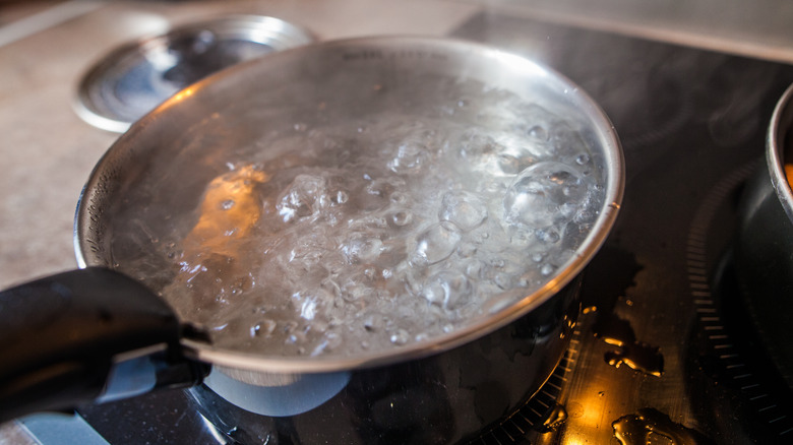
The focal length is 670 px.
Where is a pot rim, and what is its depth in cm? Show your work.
Pixel: (440, 340)
Edge pixels: (78, 263), (623, 178)
Span in pixels = √((623 − 78)² + (263 − 178)²) = 552 px
Real span ≈ 16.3 cm
Distance from the camera = focal length × real span / span in pixels = 670 × 16.3 / 552 = 19.8 cm
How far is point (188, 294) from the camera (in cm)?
24.7
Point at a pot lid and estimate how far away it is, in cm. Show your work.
Pixel: (174, 64)
Edge pixels: (74, 105), (300, 27)
Span in pixels = √((300 − 74)² + (105 − 27)²) = 239 px
Real span ≈ 17.1 cm
Distance from the camera = focal length × real span / span in pixels = 670 × 17.1 / 239 = 47.9 cm
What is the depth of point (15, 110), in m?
0.462
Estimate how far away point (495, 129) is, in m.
0.308
